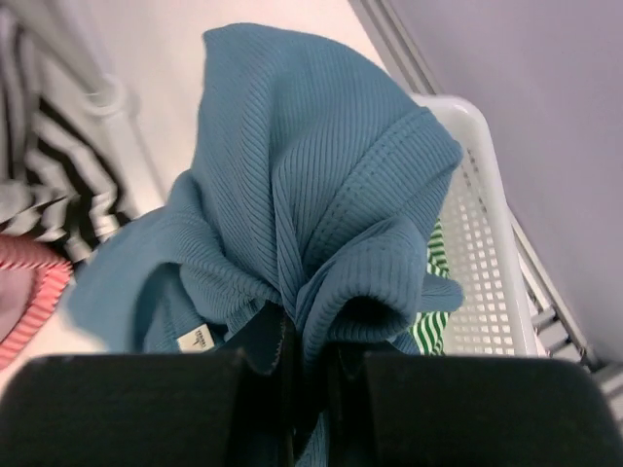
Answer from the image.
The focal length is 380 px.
### What's the camera depth reading for the white basket at <488, 156>?
roughly 37.1 centimetres

### distance from camera to the surface at <535, 107>?
roughly 41.2 centimetres

### How far does the surface at <417, 140> lie from the point of view of this shot?
roughly 11.6 centimetres

### How far from the camera would you say the surface at <554, 27> is?
roughly 35.3 centimetres

### How much distance lies between the surface at <240, 194> and the surface at <535, 107>, point to point?
roughly 41.3 centimetres

